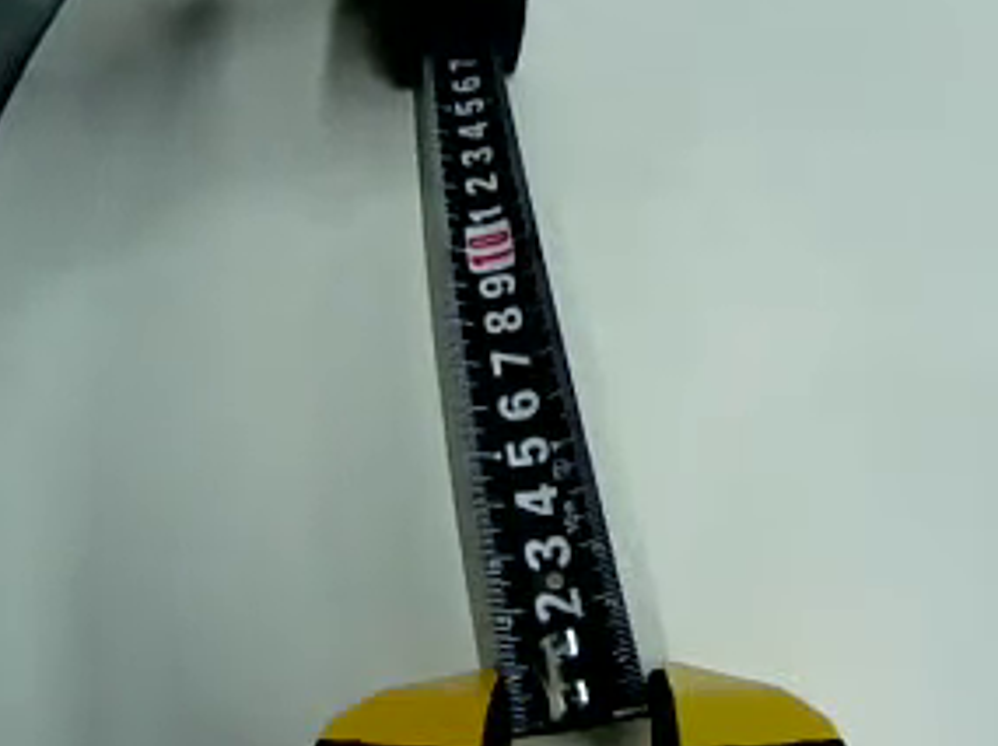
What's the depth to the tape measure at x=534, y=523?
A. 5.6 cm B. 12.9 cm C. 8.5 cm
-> B.
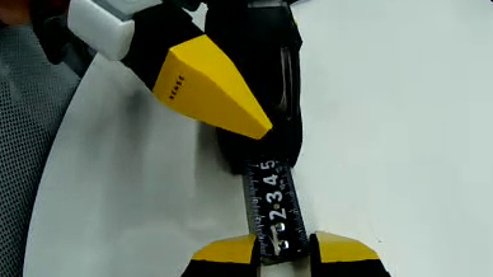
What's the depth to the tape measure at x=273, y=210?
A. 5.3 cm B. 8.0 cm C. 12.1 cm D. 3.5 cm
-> C.
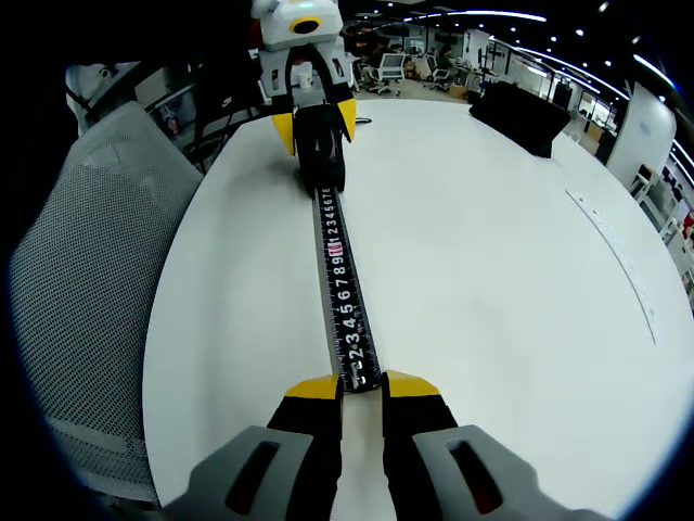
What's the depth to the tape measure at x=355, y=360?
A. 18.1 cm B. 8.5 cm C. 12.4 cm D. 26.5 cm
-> C.
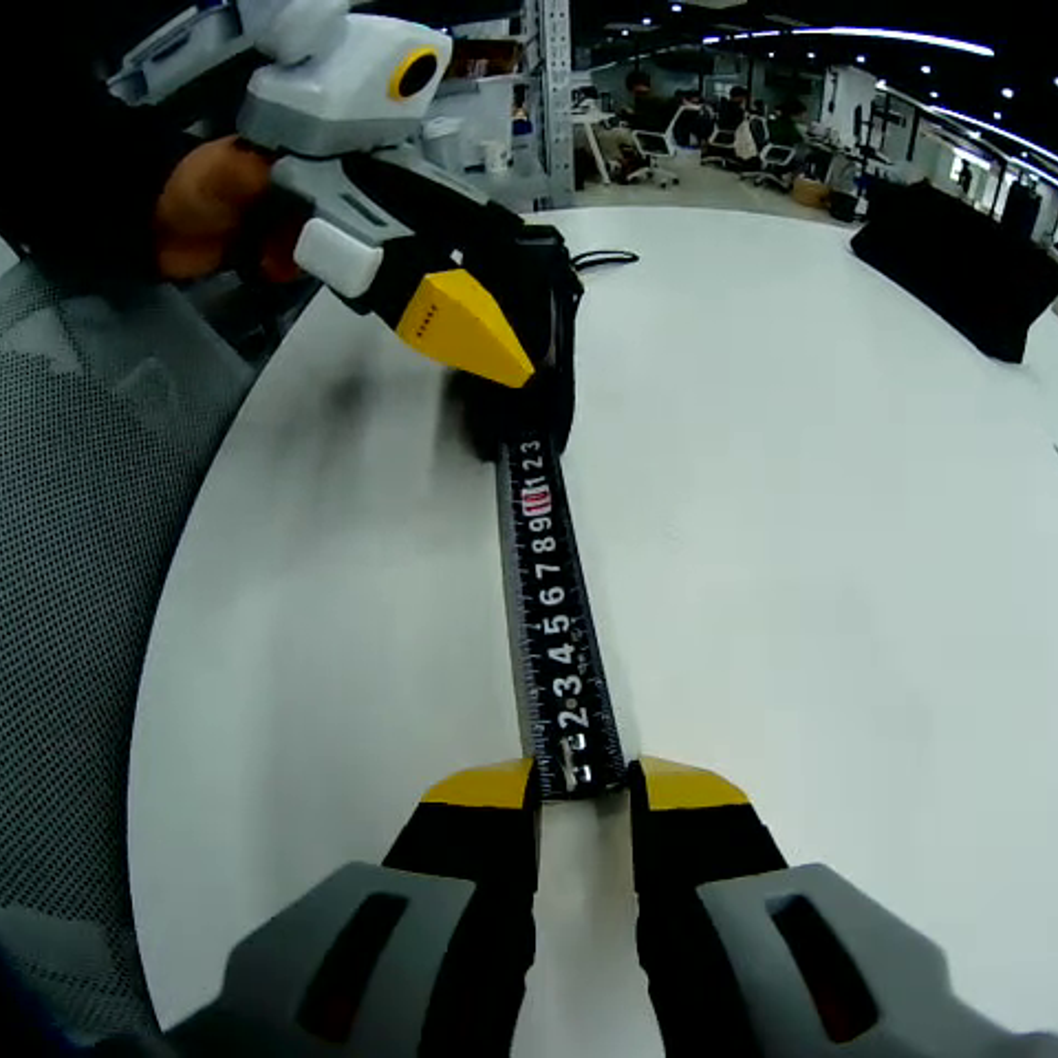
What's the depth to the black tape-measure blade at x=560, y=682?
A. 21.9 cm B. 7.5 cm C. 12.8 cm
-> C.
